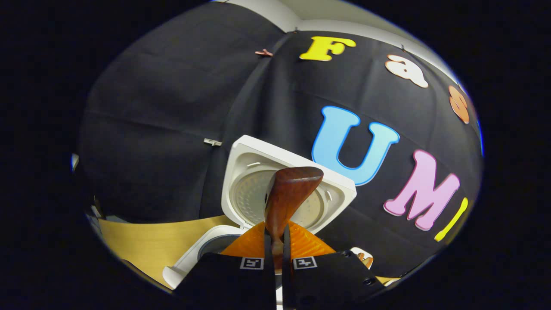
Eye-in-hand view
Depth to pixel <223, 74>, please. (Unit: centimeters) Leave out the unit.
=> 63.5
Estimate the camera's range to pixel <204, 115>. (Unit: centimeters) Leave out the unit.
=> 70.9
Which is farther from the spot the photo was taken from, pixel <268, 261> or pixel <323, 110>?
=> pixel <323, 110>
How much distance separates the camera from pixel <170, 147>? (Unit: centimeters) Leave out the unit.
=> 73.6
Camera-to-pixel <342, 150> range? (Unit: centimeters) Leave out the unit.
=> 50.3
Quick one: depth of pixel <328, 224>? (Unit: centimeters) Leave out the unit.
=> 52.5
distance from pixel <268, 261> to pixel <223, 74>? (Unit: centimeters) Leave out the unit.
=> 90.9
